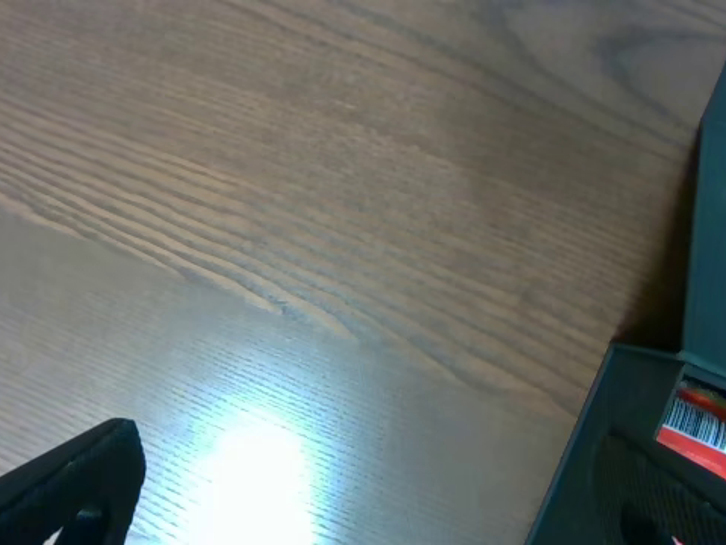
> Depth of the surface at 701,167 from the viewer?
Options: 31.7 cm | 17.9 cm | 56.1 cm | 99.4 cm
31.7 cm
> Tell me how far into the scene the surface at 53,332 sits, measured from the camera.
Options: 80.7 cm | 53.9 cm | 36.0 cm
36.0 cm
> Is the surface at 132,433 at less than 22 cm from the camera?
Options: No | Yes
Yes
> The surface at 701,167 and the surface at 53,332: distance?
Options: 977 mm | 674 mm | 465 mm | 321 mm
465 mm
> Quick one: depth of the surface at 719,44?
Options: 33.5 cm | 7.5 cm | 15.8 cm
33.5 cm
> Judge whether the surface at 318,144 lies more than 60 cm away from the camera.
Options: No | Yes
No
